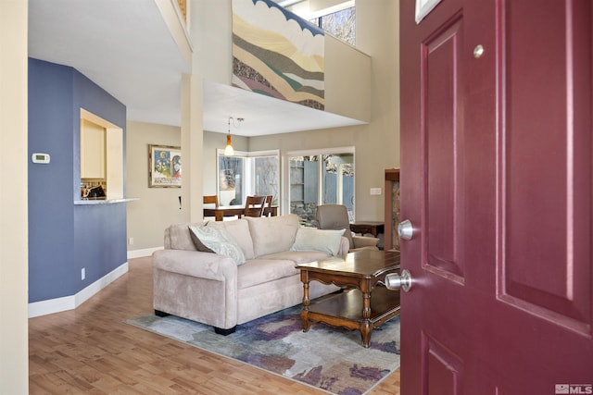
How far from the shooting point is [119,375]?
8.30 feet

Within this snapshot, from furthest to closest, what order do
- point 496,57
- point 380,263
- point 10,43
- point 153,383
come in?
point 380,263
point 153,383
point 10,43
point 496,57

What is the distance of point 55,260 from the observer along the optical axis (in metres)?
3.99

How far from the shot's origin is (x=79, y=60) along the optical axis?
12.5 feet

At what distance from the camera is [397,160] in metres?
6.88

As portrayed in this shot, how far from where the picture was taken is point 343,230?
4.54m

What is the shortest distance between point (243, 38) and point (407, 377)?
14.5 ft

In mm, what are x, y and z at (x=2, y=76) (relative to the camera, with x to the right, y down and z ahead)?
(-1111, -459, 1488)

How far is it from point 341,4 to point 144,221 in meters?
5.73

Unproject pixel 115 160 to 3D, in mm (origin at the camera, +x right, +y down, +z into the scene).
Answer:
(-2590, -530, 5633)

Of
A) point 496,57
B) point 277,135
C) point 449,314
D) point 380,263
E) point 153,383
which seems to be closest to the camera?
point 496,57

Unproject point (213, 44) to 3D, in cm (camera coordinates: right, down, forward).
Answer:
(-92, -169, 435)

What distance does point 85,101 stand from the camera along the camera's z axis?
4.37m

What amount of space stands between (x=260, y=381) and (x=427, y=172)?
198 centimetres

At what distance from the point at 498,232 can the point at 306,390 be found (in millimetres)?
1977

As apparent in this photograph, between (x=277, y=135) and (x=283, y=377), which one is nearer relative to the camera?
(x=283, y=377)

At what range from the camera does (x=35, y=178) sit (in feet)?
12.6

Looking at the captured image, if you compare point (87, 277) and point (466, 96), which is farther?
point (87, 277)

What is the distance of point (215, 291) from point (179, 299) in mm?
497

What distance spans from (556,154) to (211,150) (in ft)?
26.6

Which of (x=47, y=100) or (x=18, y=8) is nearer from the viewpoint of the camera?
(x=18, y=8)

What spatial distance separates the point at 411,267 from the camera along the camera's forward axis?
1.00 meters

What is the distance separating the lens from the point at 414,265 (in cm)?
98
